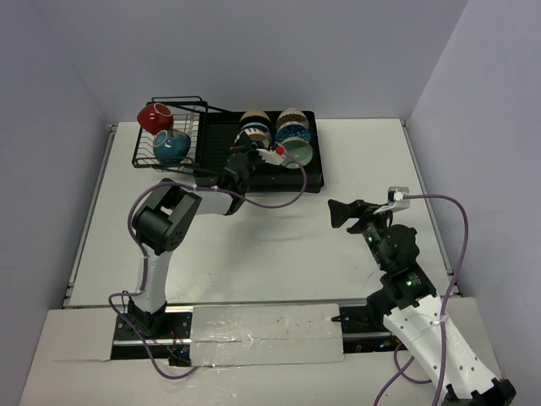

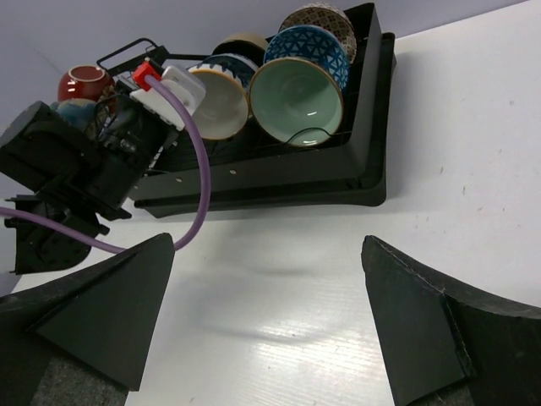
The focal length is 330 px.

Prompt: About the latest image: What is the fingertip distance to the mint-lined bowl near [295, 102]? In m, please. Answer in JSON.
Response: {"answer_m": 0.322}

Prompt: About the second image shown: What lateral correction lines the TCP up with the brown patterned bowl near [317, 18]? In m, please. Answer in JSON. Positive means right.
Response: {"right_m": 0.055}

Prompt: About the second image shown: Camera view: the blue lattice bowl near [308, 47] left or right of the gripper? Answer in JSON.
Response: {"answer": "right"}

